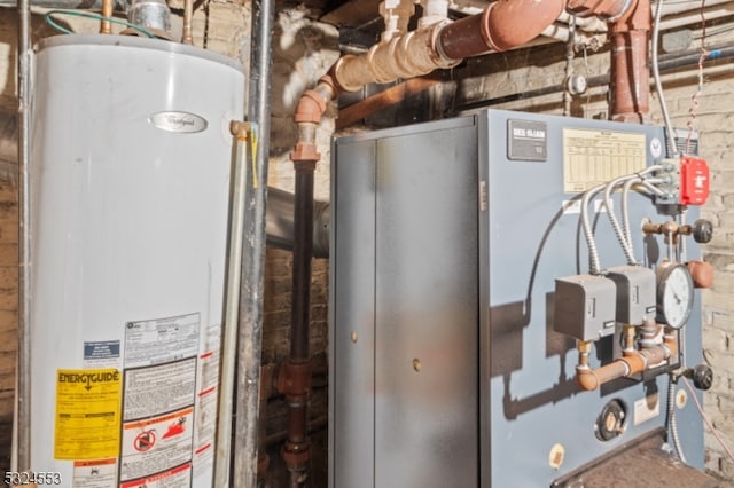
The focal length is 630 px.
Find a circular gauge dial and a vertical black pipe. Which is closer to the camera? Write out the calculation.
Circular gauge dial: at (674, 294), depth ≈ 114.5 cm
Vertical black pipe: at (302, 262), depth ≈ 161.8 cm
Compare the depths: 114.5 < 161.8
Closer to the camera: circular gauge dial
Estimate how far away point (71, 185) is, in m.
0.998
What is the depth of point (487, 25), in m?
1.206
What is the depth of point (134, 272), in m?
1.017
